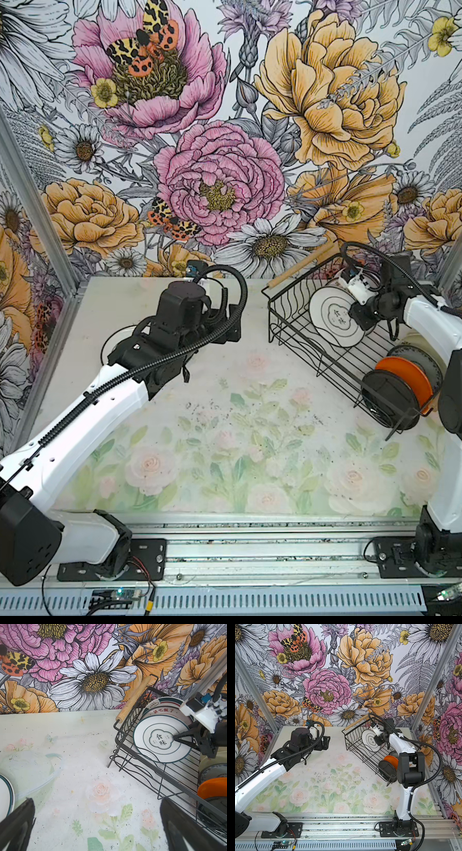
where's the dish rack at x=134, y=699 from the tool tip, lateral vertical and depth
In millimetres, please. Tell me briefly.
I'd say 102 mm right, 12 mm up and 281 mm forward.

